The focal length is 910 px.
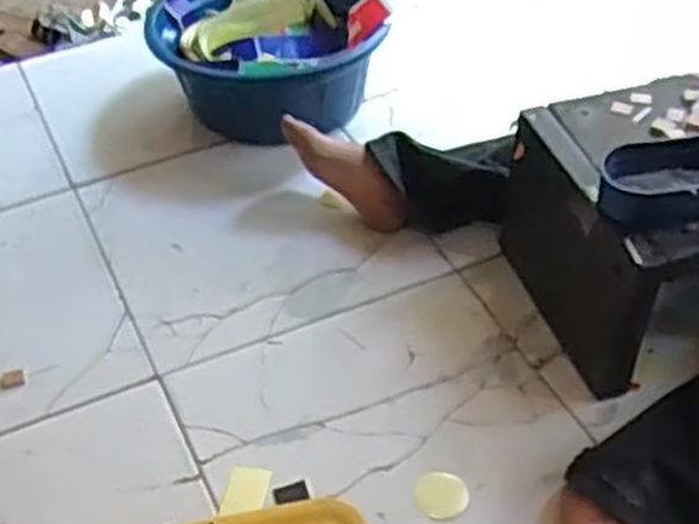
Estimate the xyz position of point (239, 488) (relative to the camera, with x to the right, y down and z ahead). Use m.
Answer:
(-0.116, 0.238, 0.936)

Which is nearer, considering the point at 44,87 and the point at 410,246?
the point at 410,246

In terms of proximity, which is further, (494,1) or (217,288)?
(494,1)

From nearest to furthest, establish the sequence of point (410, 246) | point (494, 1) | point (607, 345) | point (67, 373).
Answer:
point (607, 345), point (67, 373), point (410, 246), point (494, 1)

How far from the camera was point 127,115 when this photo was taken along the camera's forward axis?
1425 millimetres

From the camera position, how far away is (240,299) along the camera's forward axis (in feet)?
3.677

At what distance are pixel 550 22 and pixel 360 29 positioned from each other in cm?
38.8

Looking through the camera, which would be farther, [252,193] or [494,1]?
[494,1]

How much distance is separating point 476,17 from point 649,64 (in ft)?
0.960

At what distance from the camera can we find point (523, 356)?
105.0 centimetres

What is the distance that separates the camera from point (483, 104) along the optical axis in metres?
1.392

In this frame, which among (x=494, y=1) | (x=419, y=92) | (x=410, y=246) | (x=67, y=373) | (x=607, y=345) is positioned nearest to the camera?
(x=607, y=345)

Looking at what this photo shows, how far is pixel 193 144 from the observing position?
138.1cm

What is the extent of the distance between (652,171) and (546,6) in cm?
71.9

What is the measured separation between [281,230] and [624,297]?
47.5cm

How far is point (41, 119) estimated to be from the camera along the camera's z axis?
140.8 cm

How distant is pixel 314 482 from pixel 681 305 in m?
0.559

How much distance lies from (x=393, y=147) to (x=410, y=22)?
1.449 feet

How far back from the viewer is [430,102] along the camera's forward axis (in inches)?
54.98

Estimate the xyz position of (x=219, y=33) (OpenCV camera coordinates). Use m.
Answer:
(-0.192, -0.333, 1.407)

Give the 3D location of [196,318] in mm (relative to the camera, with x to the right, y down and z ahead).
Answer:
(-184, 70, 1102)

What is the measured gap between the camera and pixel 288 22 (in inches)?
57.02

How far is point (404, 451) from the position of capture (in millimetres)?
957
